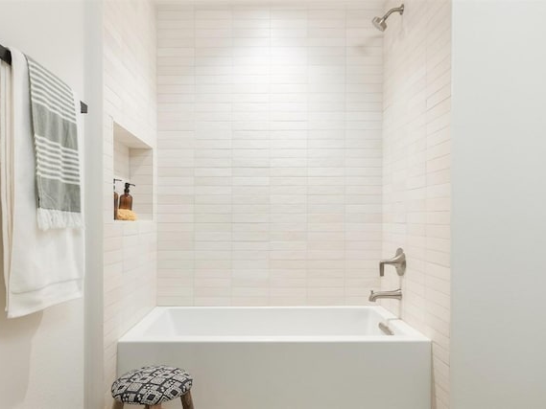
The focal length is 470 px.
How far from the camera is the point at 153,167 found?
299cm

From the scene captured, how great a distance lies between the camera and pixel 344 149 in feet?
10.3

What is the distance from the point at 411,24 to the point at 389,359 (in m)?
1.77

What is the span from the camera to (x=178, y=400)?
2228 mm

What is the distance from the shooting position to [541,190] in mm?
2038

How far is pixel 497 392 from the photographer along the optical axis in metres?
2.04

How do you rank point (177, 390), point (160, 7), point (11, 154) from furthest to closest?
point (160, 7) → point (177, 390) → point (11, 154)

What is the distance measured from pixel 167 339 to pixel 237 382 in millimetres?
395

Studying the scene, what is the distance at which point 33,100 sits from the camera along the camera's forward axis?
4.29 feet

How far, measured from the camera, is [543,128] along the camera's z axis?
6.69 ft

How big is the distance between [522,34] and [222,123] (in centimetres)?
178

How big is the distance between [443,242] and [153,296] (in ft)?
5.94

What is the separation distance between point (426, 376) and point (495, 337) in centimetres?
39

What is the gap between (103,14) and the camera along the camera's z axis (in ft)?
6.61

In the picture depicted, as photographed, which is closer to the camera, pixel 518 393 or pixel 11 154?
pixel 11 154

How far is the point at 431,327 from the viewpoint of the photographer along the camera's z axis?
2.24 meters

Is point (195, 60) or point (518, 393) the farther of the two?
point (195, 60)

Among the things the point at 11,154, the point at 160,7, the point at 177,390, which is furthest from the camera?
the point at 160,7

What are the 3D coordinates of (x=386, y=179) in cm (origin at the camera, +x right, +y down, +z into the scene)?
(73, -16, 304)

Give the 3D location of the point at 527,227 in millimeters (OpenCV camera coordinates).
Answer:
(1100, 100, 2037)

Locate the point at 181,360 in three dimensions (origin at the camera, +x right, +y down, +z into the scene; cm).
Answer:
(-43, 75, 222)

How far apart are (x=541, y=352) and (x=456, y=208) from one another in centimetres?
73

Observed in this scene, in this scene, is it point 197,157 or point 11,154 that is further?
point 197,157
